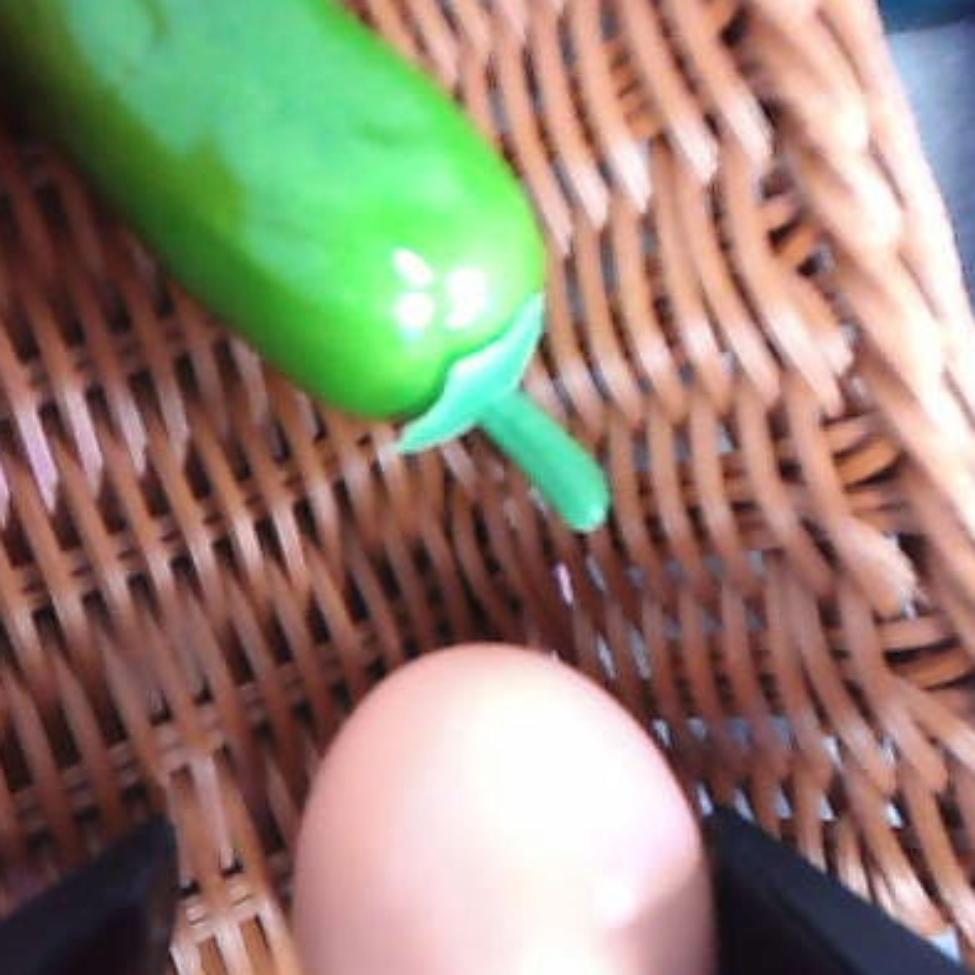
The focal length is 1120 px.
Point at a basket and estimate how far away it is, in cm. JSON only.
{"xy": [872, 547], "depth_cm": 11.2}
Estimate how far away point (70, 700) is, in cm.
12.7
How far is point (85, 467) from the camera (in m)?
0.128
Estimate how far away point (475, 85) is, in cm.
12.2
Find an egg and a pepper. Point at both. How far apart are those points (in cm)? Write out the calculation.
Egg: at (504, 906), depth ≈ 9.8 cm
Pepper: at (289, 184), depth ≈ 10.3 cm
Offset across the image ≈ 6.7 cm
Depth offset = 10.3 − 9.8 = 0.5 cm
Total distance = √(offset across the image² + depth offset²) = √(6.7² + 0.5²) = 6.7 cm
